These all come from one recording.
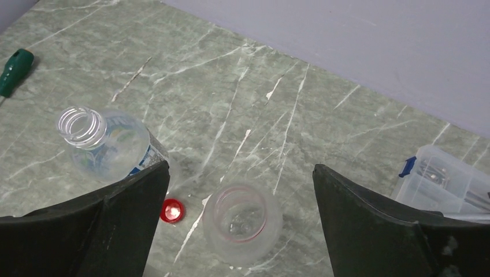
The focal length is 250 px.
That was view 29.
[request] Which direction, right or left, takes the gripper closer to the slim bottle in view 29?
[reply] Left
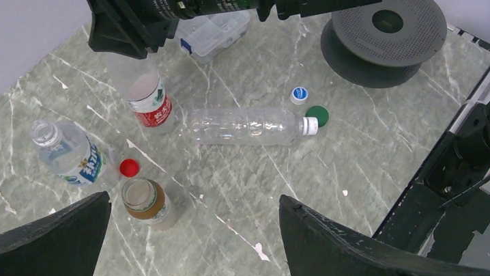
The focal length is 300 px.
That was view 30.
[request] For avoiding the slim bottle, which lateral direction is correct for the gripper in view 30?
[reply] Right
